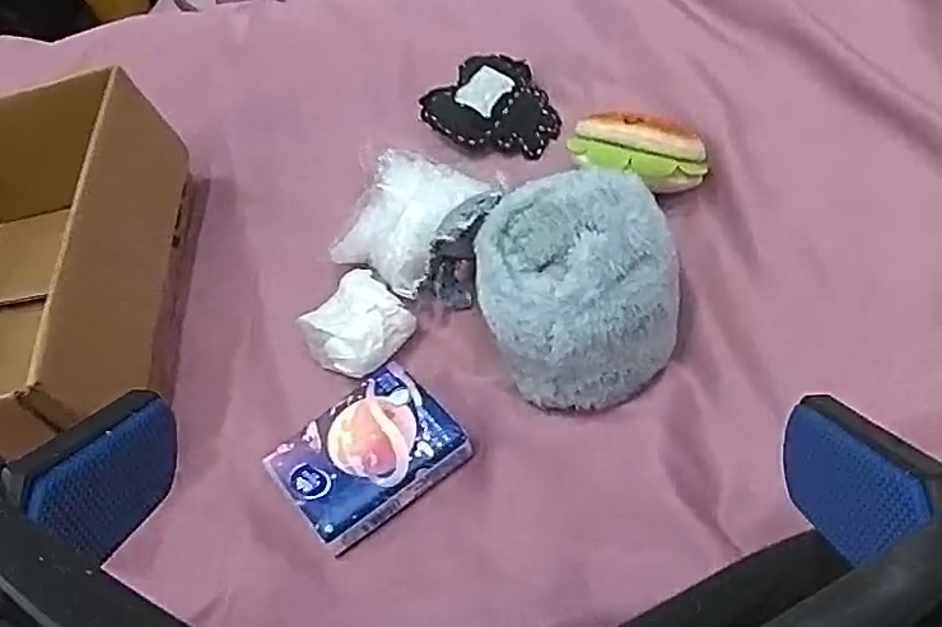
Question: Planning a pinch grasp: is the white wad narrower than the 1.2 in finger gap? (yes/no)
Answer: no

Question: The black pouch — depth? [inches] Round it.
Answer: ~18 in

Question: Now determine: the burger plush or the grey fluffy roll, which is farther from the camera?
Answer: the burger plush

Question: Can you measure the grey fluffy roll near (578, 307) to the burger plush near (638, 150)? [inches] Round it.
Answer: ~4 in

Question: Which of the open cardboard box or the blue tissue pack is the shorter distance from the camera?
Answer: the blue tissue pack

